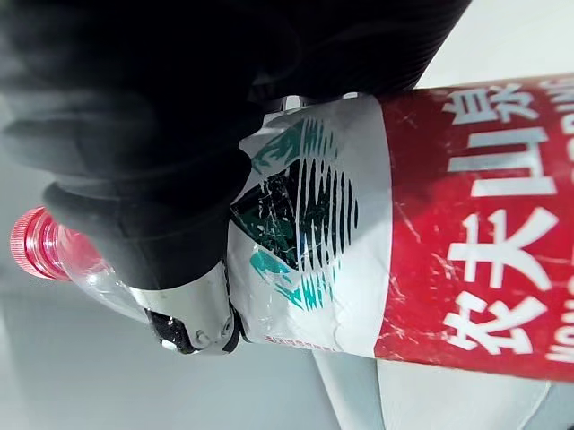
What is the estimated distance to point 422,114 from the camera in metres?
0.063

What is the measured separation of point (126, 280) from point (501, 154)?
88 mm

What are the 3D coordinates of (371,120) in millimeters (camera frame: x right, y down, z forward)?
(23, -26, 67)

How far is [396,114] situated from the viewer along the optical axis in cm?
6.6

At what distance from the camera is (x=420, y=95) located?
0.066 meters

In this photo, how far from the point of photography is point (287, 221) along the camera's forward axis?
69mm

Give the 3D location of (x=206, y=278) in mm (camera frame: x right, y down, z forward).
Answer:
(-19, 14, 70)

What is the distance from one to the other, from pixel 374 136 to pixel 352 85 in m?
0.015

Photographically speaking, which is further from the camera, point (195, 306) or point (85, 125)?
point (195, 306)

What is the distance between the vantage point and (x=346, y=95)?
73 millimetres

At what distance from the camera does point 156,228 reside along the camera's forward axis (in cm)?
5.5

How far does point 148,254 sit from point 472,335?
7.2cm

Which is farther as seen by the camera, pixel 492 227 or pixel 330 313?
pixel 330 313

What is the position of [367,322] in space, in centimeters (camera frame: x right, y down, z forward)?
(2.2, 2.5, 6.9)

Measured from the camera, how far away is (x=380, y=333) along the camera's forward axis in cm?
6.9

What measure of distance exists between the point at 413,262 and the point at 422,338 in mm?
20

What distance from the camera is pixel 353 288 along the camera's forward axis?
67 millimetres

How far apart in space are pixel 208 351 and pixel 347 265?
4.9cm

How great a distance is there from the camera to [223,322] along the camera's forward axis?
0.245 ft

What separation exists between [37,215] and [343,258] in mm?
119

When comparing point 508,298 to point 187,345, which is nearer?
point 508,298
